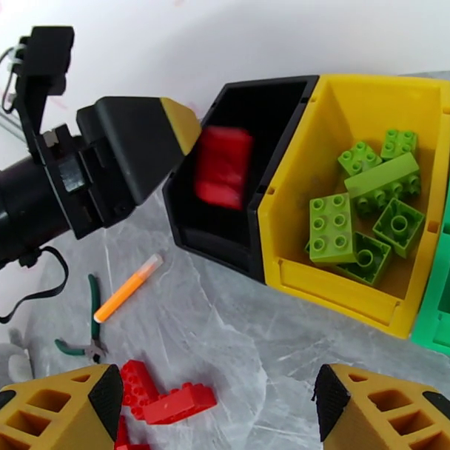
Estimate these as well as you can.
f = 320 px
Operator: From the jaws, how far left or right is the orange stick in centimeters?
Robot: It comes to 11.2 cm left.
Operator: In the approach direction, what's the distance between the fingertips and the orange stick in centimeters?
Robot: 24.1 cm from the fingertips.
